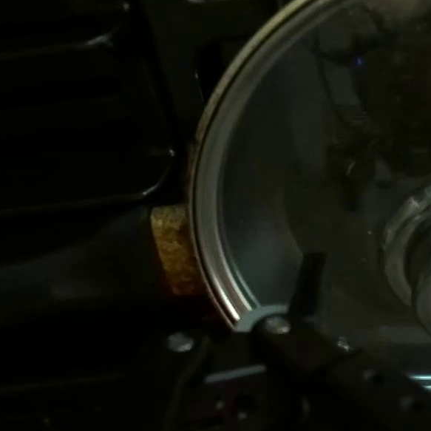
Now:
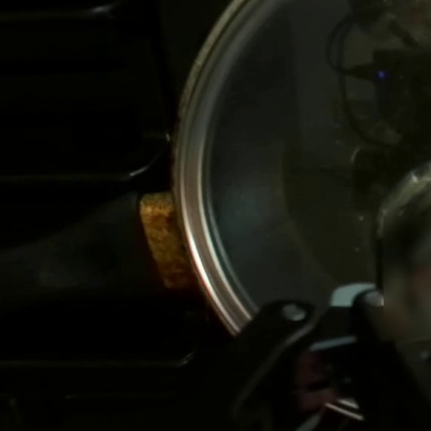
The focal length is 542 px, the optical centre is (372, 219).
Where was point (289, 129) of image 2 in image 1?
[300, 138]
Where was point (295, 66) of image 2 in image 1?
[302, 79]
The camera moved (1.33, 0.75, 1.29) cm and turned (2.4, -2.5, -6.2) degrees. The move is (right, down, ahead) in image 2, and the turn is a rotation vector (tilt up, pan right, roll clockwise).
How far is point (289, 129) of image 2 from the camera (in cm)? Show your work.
Same point in image 1: (300, 138)
Lens distortion: small
With the camera's turn undone = (300, 138) rotated by (-2.4, 2.5, 6.2) degrees = (332, 155)
Shift in x = 332 - 289 = 43 px
Pixels from centre = 332 - 372 = -40 px
Depth = (focal length × move right - pixels from centre × move ahead) / shift = (542 × 1.33 - (-40) × 1.29) / 43 = (720.86 - (-51.6)) / 43 = 772.46 / 43 = 18.0 cm
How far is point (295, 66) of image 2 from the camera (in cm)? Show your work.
Same point in image 1: (302, 79)
Lens distortion: small
With the camera's turn undone = (302, 79) rotated by (-2.4, 2.5, 6.2) degrees = (341, 98)
Shift in x = 341 - 295 = 46 px
Pixels from centre = 341 - 372 = -31 px
Depth = (focal length × move right - pixels from centre × move ahead) / shift = (542 × 1.33 - (-31) × 1.29) / 46 = (720.86 - (-39.99)) / 46 = 760.85 / 46 = 16.5 cm
